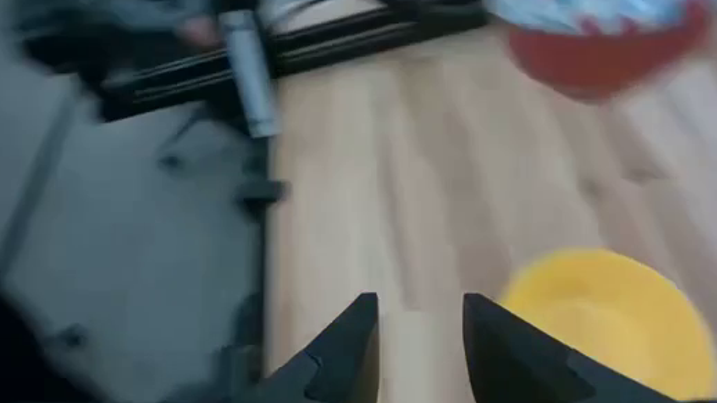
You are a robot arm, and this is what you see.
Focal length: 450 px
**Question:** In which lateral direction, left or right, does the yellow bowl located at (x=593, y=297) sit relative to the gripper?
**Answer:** right

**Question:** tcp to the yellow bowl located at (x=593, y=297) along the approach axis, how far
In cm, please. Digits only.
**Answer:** 17.7

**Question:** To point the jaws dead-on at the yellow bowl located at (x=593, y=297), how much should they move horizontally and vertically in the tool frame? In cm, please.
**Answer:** 13.7 to the right, then 9.5 down

